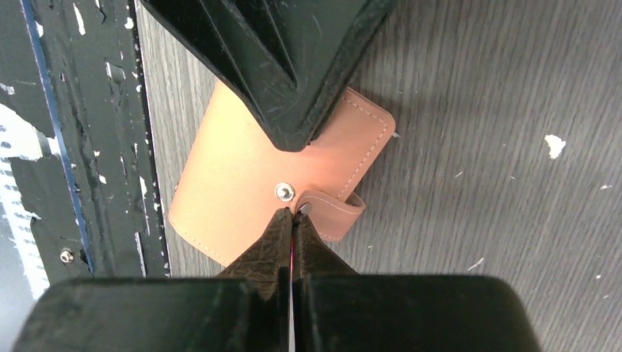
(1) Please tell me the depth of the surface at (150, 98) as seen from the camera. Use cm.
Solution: 17.6 centimetres from the camera.
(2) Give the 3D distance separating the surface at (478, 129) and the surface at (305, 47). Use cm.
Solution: The distance is about 9.1 centimetres.
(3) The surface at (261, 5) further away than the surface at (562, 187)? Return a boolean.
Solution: false
